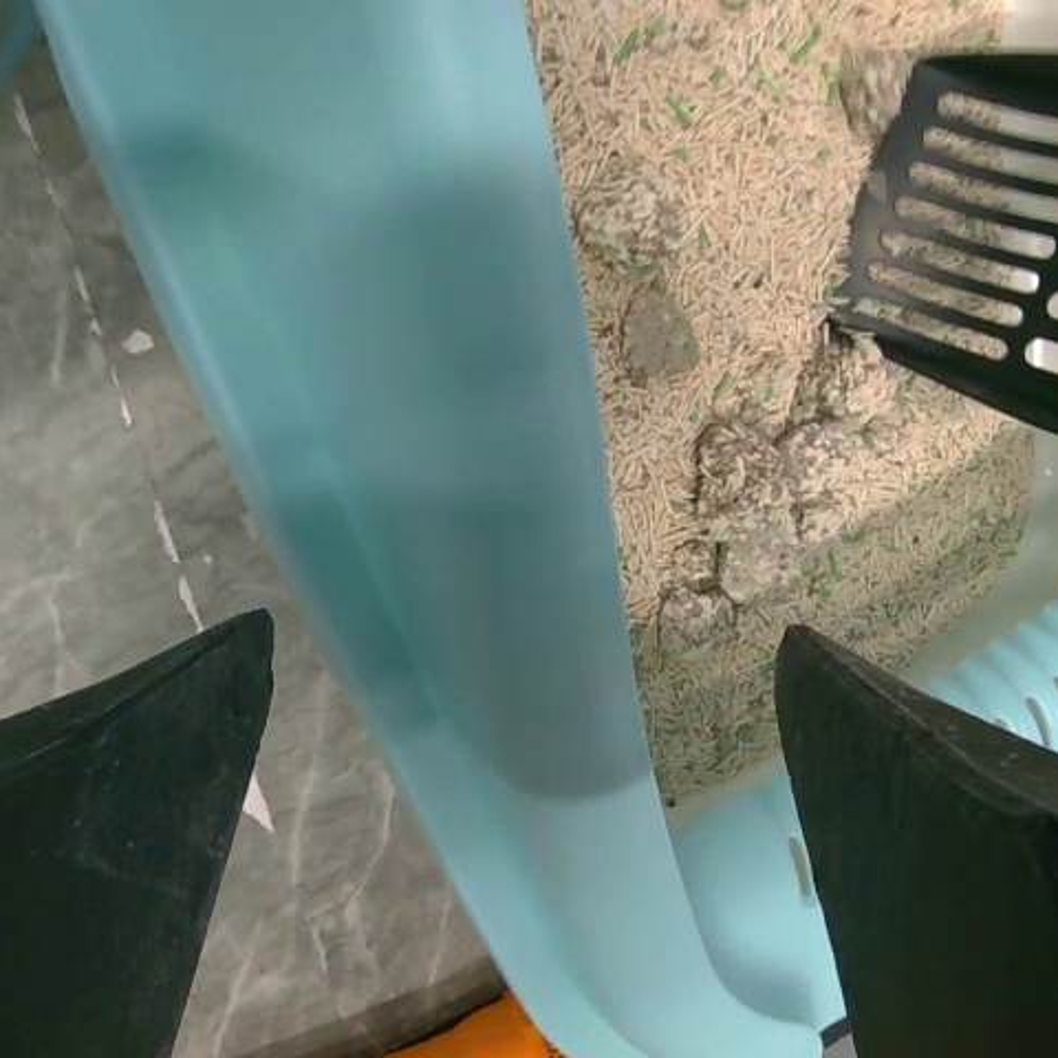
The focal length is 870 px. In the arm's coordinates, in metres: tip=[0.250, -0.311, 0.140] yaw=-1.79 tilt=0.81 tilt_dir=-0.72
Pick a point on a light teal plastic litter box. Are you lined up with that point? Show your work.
Light teal plastic litter box: at (331, 177)
Going straight down, the gripper lands at: (522, 636)
Error right in the picture ≈ -0.032 m
Error up in the picture ≈ 0.071 m
Picture right, in the arm's axes = (cos(yaw), sin(yaw)) = (cos(-1.79), sin(-1.79)) = (-0.217, -0.976)
Picture up, in the arm's axes = (-sin(yaw), cos(yaw)) = (0.976, -0.217)
Move = error right × picture right + error up × picture up = -0.032 × (-0.217, -0.976) + 0.071 × (0.976, -0.217) = (0.076, 0.016) m
Goal = tip + move = (0.250, -0.311) + (0.076, 0.016) = (0.326, -0.295) m
Length of the move = √(0.076² + 0.016²) = 0.078 m
Lined up (within 0.02 m)? 0.078 ≥ 0.02, so no
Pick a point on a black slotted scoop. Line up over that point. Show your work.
Black slotted scoop: at (1052, 236)
Going straight down, the gripper lands at: (522, 636)
Error right in the picture ≈ 0.197 m
Error up in the picture ≈ 0.087 m
Picture right, in the arm's axes = (cos(yaw), sin(yaw)) = (cos(-1.79), sin(-1.79)) = (-0.217, -0.976)
Picture up, in the arm's axes = (-sin(yaw), cos(yaw)) = (0.976, -0.217)
Move = error right × picture right + error up × picture up = 0.197 × (-0.217, -0.976) + 0.087 × (0.976, -0.217) = (0.042, -0.211) m
Goal = tip + move = (0.250, -0.311) + (0.042, -0.211) = (0.292, -0.522) m
Length of the move = √(0.042² + (-0.211)²) = 0.215 m
Lined up before moving (within 0.02 m)? 0.215 ≥ 0.02, so no
